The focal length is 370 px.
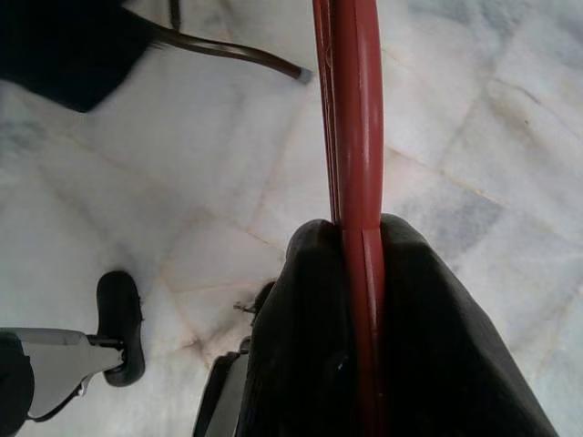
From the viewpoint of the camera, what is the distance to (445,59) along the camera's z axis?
0.646 metres

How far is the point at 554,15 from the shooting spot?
649 millimetres

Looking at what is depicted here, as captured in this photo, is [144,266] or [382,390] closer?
[382,390]

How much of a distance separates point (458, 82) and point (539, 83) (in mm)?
146

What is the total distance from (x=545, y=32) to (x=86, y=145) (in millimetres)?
834

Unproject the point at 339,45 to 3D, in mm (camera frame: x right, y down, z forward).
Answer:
(8, -32, 67)

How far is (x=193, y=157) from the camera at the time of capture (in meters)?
0.632

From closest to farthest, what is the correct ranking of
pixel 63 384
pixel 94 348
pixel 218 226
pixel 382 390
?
pixel 382 390, pixel 63 384, pixel 94 348, pixel 218 226

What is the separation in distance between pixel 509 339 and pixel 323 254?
703mm

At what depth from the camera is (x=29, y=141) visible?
2.063 ft

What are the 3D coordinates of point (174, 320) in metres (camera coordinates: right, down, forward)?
(-0.203, 0.178, 0.619)

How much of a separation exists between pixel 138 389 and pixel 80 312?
0.164m

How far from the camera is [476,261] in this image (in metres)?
0.637

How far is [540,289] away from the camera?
637mm

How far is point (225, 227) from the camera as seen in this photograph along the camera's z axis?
62.7 centimetres

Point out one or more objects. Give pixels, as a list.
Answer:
- red hanger (351, 109)

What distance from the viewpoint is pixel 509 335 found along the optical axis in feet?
2.076

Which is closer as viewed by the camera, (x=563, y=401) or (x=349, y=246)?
(x=349, y=246)
